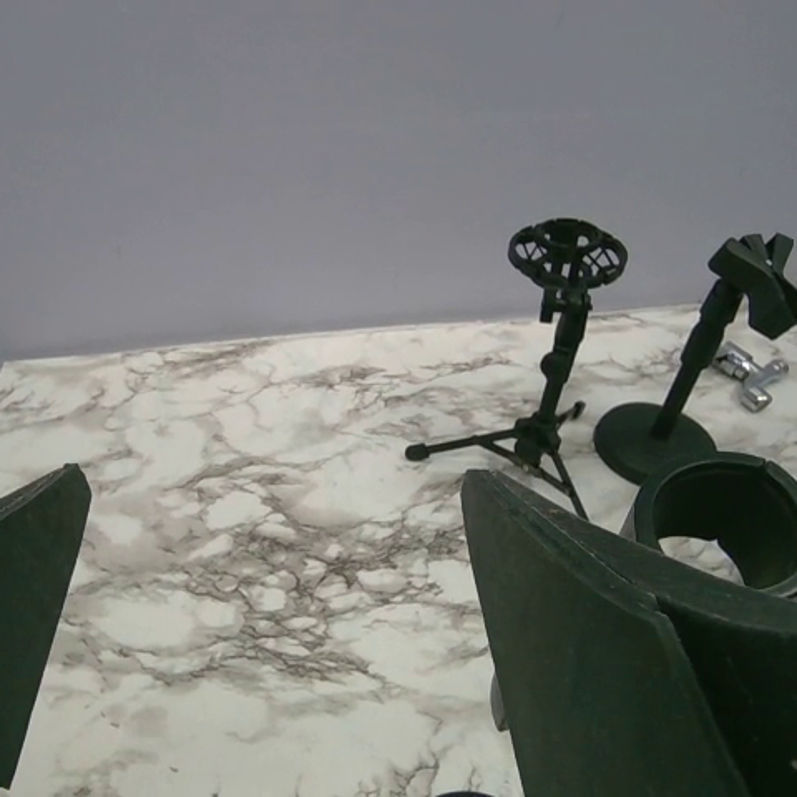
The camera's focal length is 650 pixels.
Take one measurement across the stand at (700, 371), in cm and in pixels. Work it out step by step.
Real size ≈ 23.5 cm
Edges: (626, 479), (791, 240)
Apparent size = sqrt((791 - 626)^2 + (479 - 240)^2) = 290 px
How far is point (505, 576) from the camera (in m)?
0.118
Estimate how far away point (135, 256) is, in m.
0.701
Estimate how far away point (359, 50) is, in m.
0.587
